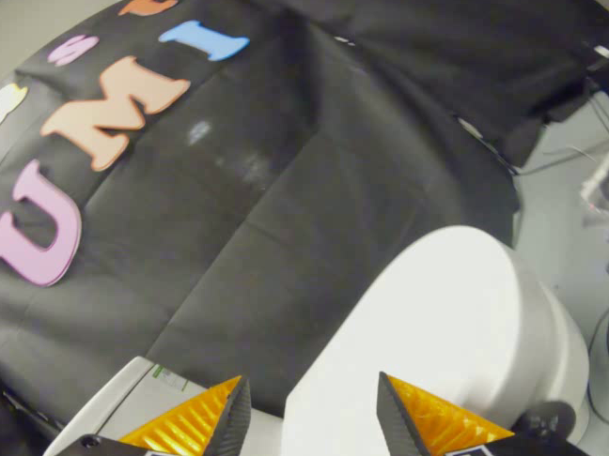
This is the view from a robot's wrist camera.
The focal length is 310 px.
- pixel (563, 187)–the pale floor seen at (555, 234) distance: 183 millimeters
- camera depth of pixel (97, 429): 210 millimeters
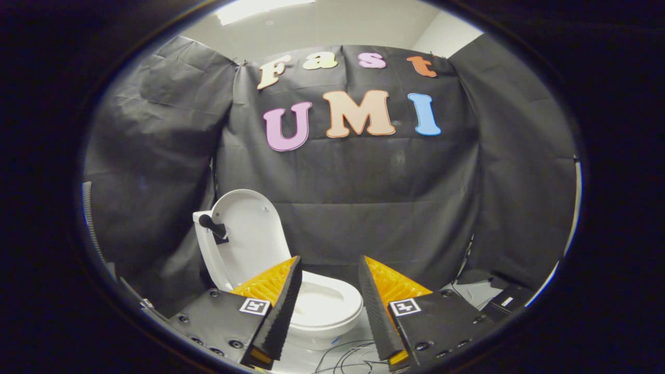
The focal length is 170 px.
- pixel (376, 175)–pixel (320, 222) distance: 381 millimeters
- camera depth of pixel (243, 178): 863 millimeters
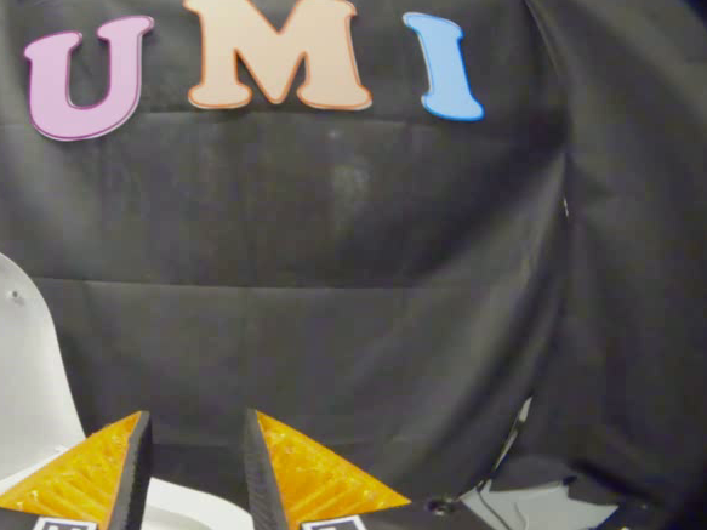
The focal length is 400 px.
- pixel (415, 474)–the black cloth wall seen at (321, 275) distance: 593 millimeters
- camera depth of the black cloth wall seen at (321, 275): 724 millimeters
